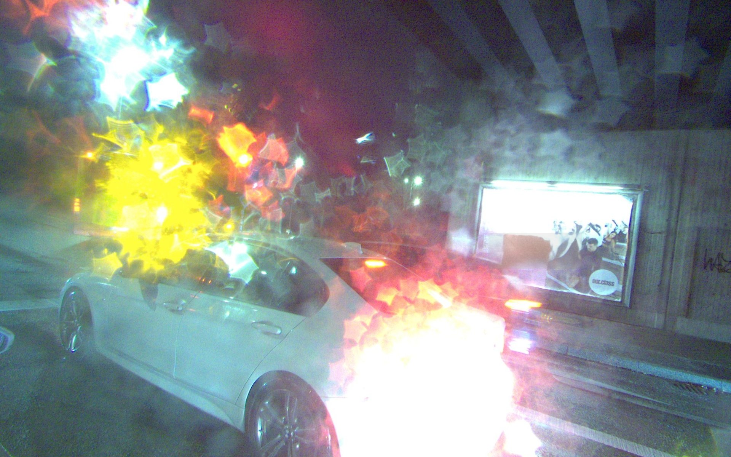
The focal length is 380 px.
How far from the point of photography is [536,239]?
33.0 ft

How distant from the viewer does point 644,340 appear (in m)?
7.53

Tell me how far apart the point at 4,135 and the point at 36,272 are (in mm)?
64292

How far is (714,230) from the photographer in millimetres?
8408

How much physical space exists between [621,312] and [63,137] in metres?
56.9

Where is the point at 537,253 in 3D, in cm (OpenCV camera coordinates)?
(455, 37, 1002)

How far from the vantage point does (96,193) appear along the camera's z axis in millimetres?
12009

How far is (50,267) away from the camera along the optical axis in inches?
312

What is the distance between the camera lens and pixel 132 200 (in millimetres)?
12119

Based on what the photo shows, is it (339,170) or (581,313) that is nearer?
(581,313)

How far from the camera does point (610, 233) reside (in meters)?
9.26

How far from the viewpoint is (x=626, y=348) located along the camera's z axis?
672 centimetres

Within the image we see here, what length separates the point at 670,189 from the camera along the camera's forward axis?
348 inches

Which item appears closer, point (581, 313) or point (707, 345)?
point (707, 345)

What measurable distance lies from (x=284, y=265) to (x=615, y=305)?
938 centimetres

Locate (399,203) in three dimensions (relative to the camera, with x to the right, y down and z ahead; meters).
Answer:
(3.24, -3.37, 37.84)

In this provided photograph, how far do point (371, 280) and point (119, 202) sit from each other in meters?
12.1

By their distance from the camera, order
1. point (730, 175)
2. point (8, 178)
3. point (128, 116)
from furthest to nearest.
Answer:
point (8, 178)
point (128, 116)
point (730, 175)

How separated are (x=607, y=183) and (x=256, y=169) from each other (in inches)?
398

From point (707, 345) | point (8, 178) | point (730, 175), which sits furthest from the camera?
point (8, 178)

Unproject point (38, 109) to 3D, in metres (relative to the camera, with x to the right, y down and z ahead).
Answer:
(-47.65, -17.97, 54.51)

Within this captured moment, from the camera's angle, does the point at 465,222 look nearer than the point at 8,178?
Yes

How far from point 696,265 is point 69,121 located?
2313 inches
